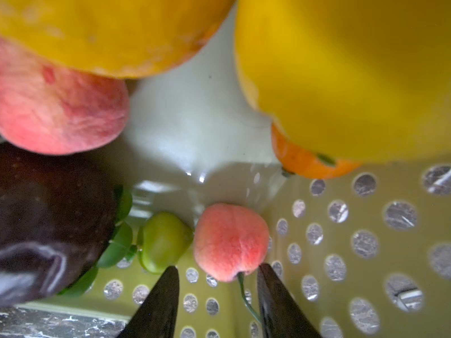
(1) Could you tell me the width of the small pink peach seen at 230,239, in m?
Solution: 0.041 meters.
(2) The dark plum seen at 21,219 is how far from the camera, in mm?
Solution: 59 millimeters.
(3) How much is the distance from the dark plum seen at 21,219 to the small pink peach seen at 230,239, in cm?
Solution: 8.0 centimeters.
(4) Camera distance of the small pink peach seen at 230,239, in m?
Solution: 0.097 meters.
